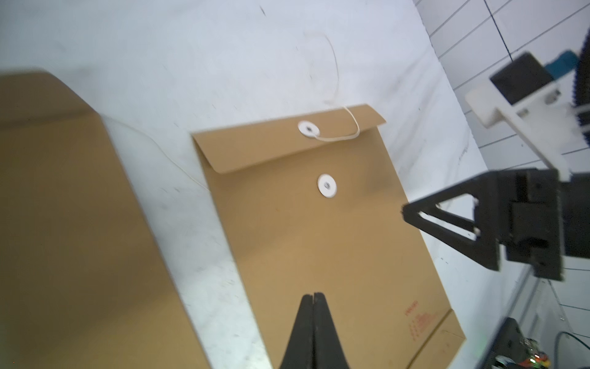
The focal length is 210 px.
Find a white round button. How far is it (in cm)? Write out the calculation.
Pixel: (326, 183)
Edge pixels: (327, 174), (327, 197)
Apparent size = 197 - 174 = 23 px
Real size: about 2.6 cm
Depth = focal length * real size / apparent size = 210 * 2.6 / 23 = 23.7 cm
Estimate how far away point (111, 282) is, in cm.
13.9
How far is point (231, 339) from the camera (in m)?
0.163
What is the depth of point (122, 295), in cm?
14.0
